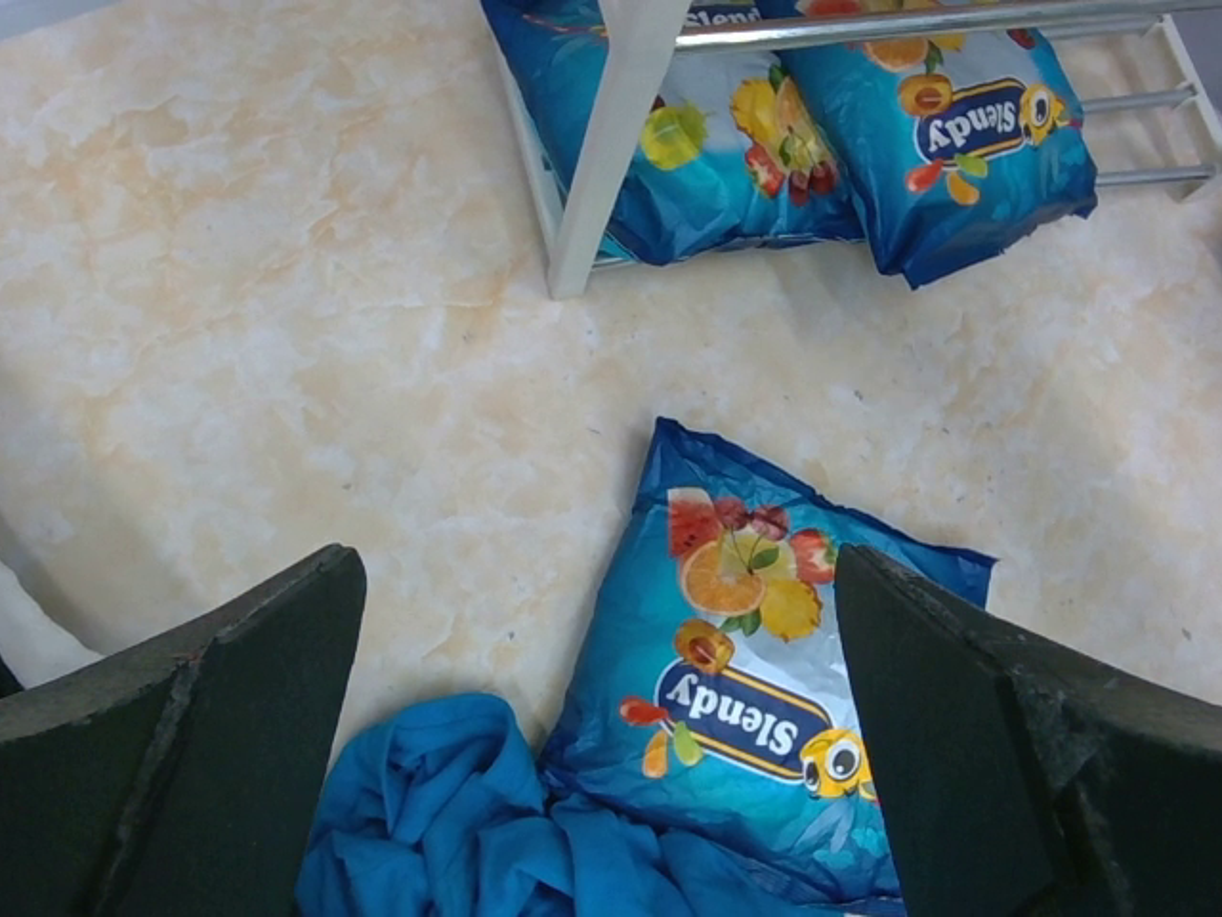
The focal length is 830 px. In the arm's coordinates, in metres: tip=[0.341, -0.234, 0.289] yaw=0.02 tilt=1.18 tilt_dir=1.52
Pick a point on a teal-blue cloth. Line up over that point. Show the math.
Teal-blue cloth: at (440, 839)
Where the gripper would land: (508, 662)
Offset right in the picture: about -0.028 m
Offset up in the picture: about -0.075 m
Picture right, in the arm's axes = (cos(yaw), sin(yaw)) = (cos(0.02), sin(0.02)) = (1.000, 0.020)
Picture up, in the arm's axes = (-sin(yaw), cos(yaw)) = (-0.020, 1.000)
Move = offset right * picture right + offset up * picture up = -0.028 * (1.000, 0.020) + (-0.075) * (-0.020, 1.000) = (-0.026, -0.076) m
New position = tip + move = (0.341, -0.234) + (-0.026, -0.076) = (0.315, -0.310) m
Length of the move = sqrt((-0.026)^2 + (-0.076)^2) = 0.080 m
Lined up before moving (within 0.02 m)? 0.080 >= 0.02, so no
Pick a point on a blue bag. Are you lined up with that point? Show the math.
Blue bag: at (734, 182)
Where the gripper would land: (508, 662)
Offset right in the picture: about 0.101 m
Offset up in the picture: about 0.229 m
Picture right, in the arm's axes = (cos(yaw), sin(yaw)) = (cos(0.02), sin(0.02)) = (1.000, 0.020)
Picture up, in the arm's axes = (-sin(yaw), cos(yaw)) = (-0.020, 1.000)
Move = offset right * picture right + offset up * picture up = 0.101 * (1.000, 0.020) + 0.229 * (-0.020, 1.000) = (0.096, 0.231) m
New position = tip + move = (0.341, -0.234) + (0.096, 0.231) = (0.437, -0.003) m
Length of the move = sqrt(0.096^2 + 0.231^2) = 0.250 m
Lined up (within 0.02 m)? 0.250 >= 0.02, so no
